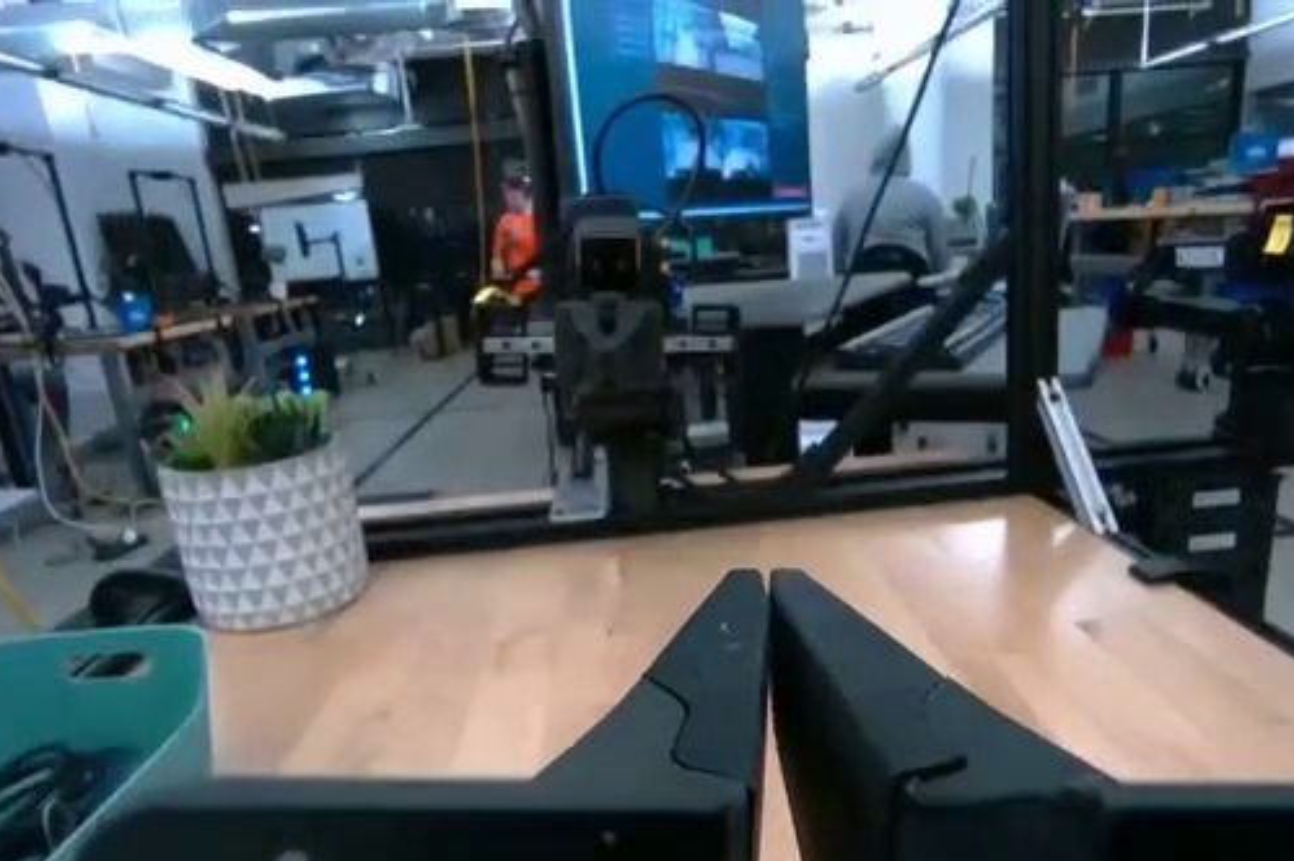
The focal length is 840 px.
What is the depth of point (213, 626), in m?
0.62
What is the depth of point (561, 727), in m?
0.46
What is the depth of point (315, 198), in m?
5.56
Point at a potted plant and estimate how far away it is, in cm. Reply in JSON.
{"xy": [252, 470], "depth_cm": 59.0}
